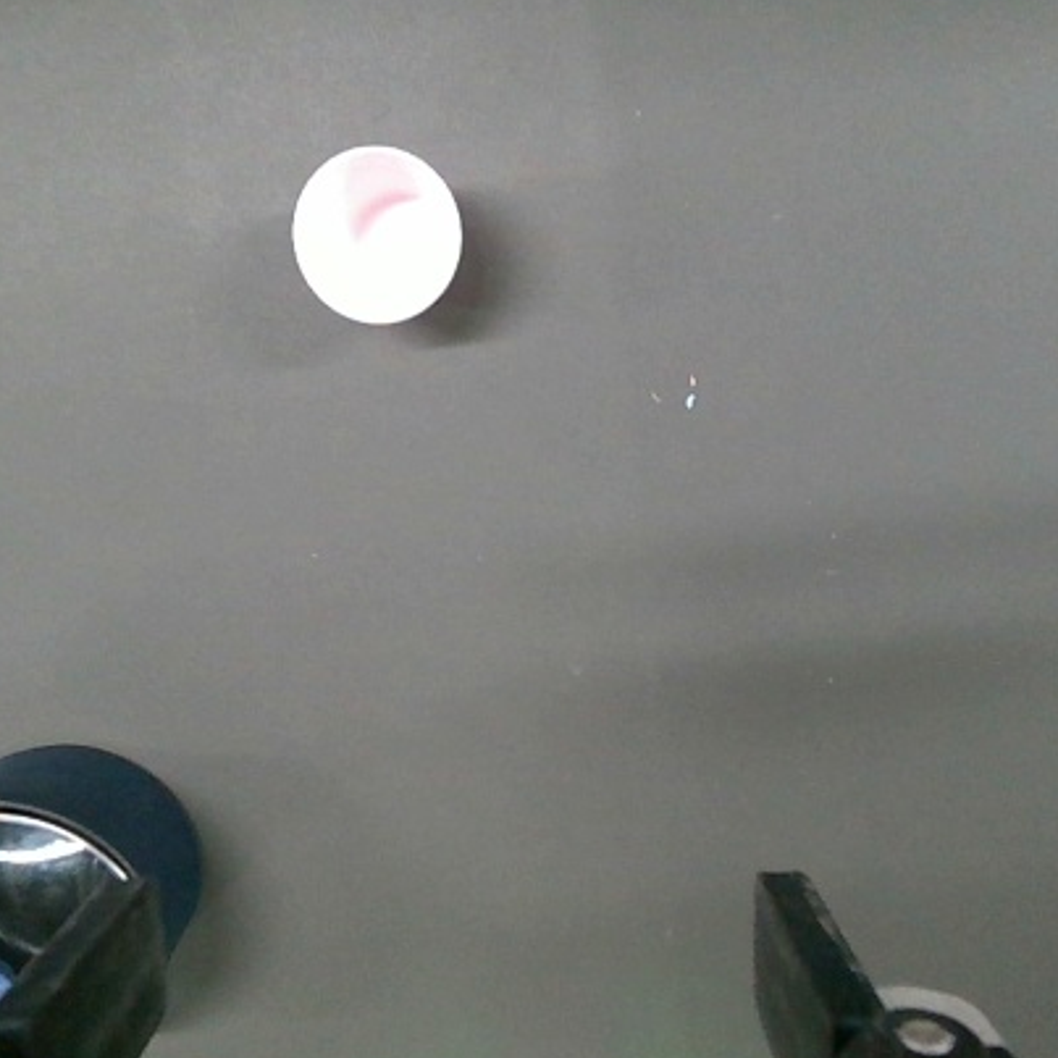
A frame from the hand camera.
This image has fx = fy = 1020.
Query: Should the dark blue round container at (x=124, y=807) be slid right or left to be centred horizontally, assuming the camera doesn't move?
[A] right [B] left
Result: [A]
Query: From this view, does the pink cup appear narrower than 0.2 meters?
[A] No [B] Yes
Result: [B]
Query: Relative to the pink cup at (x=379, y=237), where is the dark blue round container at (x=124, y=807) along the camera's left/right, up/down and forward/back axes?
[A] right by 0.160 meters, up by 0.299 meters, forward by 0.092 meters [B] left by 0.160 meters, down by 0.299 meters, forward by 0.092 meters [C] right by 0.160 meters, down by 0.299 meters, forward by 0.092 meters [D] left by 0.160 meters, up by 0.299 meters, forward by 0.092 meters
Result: [B]
